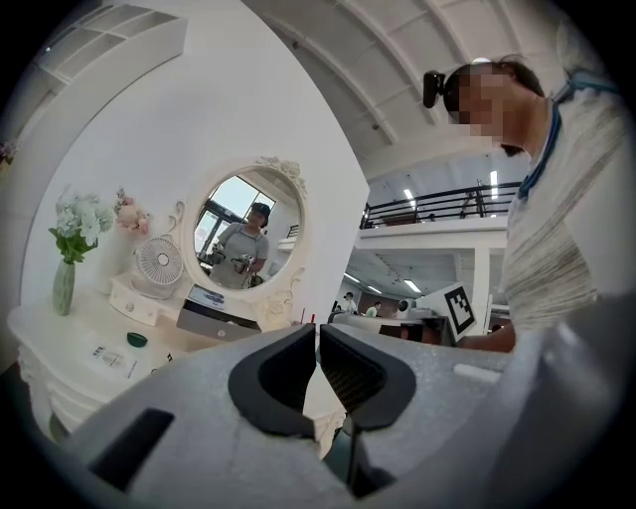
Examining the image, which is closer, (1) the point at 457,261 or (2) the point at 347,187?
(2) the point at 347,187

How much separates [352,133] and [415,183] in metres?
2.449

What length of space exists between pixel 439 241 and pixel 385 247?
101.1cm

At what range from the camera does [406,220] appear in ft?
9.697

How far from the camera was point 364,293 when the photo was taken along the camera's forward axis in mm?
5007

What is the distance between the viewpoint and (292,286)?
2.362ft

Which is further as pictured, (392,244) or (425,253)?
(392,244)

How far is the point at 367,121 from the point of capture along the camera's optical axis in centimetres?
341.9

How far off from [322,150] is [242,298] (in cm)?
94.6

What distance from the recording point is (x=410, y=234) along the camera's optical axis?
2.378m

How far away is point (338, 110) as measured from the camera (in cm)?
339.0

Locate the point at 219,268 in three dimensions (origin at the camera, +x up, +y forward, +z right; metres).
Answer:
(-0.080, 0.562, -0.413)

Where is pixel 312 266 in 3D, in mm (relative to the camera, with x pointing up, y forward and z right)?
(-92, 804, -28)

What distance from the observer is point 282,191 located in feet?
2.420

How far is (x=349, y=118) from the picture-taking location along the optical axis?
3510mm

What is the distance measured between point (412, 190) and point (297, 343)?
5.266 meters

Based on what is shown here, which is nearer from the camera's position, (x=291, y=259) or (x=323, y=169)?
(x=291, y=259)

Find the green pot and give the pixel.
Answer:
[137, 339]
